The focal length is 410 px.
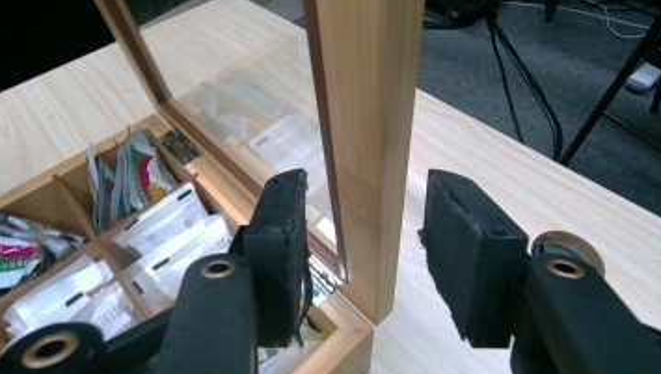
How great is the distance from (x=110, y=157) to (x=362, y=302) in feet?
0.684

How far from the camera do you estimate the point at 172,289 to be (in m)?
0.236

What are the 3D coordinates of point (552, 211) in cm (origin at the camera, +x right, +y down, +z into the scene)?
(17.8, 1.9, 32.5)

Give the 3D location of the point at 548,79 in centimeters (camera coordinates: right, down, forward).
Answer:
(77.2, -38.3, 141.4)

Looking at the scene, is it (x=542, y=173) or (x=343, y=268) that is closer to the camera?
(x=343, y=268)

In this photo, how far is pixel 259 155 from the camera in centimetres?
23.2

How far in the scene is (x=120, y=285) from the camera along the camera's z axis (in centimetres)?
22.9

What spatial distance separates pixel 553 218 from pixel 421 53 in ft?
4.429

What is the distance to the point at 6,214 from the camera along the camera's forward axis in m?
0.258

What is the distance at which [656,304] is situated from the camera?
0.899 ft

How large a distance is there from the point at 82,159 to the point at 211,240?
0.116 metres

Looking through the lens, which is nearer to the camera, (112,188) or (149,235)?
(149,235)

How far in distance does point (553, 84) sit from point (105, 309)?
60.51 inches

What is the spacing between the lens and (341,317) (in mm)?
202

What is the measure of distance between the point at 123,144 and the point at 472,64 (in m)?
1.445

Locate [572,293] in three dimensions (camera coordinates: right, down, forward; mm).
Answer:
(37, 16, 62)

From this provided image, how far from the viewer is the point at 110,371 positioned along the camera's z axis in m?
0.061

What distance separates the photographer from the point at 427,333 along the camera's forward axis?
0.882 ft

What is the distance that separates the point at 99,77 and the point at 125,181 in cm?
28.0

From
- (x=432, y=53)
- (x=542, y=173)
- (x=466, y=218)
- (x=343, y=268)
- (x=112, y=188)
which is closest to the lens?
(x=466, y=218)

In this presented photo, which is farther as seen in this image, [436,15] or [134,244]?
[436,15]

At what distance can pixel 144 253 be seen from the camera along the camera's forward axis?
254 millimetres

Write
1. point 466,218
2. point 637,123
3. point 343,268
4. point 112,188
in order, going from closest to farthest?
point 466,218 < point 343,268 < point 112,188 < point 637,123
